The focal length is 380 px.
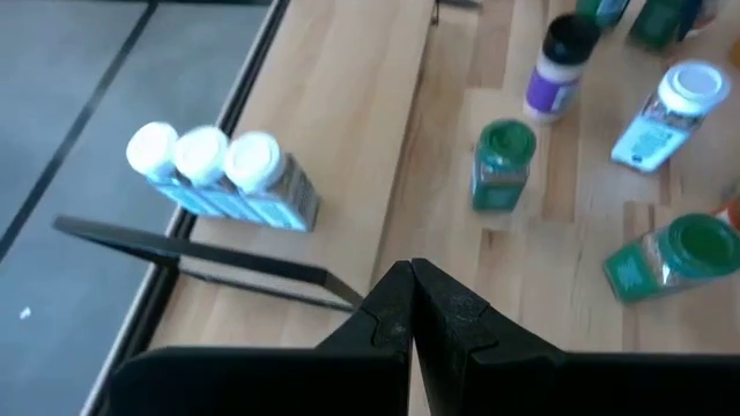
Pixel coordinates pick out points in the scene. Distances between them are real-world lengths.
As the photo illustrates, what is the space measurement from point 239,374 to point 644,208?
1.435 ft

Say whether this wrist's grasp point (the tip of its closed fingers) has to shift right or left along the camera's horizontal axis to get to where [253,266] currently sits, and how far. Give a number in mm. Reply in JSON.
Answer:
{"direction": "left", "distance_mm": 78}

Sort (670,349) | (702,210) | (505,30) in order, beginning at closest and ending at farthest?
(670,349) < (702,210) < (505,30)

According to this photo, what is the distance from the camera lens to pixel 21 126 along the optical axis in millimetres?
1785

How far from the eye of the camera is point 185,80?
5.626 ft

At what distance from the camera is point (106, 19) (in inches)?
78.83

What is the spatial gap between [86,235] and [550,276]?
1.250 feet

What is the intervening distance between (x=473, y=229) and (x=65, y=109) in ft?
7.11

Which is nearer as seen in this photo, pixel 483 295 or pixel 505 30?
pixel 483 295

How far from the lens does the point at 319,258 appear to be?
1.160 ft

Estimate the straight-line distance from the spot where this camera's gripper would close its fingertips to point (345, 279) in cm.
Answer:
23.8

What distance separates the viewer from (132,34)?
191.4 centimetres

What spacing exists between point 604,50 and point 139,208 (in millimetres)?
1597

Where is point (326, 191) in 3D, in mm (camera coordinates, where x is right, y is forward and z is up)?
(-47, 381, 20)

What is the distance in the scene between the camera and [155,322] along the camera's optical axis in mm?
399

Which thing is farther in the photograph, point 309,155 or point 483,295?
point 309,155

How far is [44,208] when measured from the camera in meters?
1.56

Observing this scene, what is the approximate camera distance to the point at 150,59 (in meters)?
1.81

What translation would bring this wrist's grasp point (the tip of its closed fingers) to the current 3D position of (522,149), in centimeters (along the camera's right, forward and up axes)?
(10.9, 18.7, 6.8)

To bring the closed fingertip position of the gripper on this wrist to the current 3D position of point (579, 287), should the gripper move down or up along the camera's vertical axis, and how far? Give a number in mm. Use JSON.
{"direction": "down", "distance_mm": 52}

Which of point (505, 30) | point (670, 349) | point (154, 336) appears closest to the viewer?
point (670, 349)

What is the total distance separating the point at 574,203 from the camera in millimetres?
381

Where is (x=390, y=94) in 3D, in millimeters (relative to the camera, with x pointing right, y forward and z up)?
(20, 418, 131)

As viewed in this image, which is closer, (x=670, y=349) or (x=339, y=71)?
(x=670, y=349)

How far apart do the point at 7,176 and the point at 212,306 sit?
196.4 cm

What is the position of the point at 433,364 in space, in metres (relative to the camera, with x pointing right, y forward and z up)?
(0.013, 0.080, -0.033)

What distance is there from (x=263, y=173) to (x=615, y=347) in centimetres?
33.2
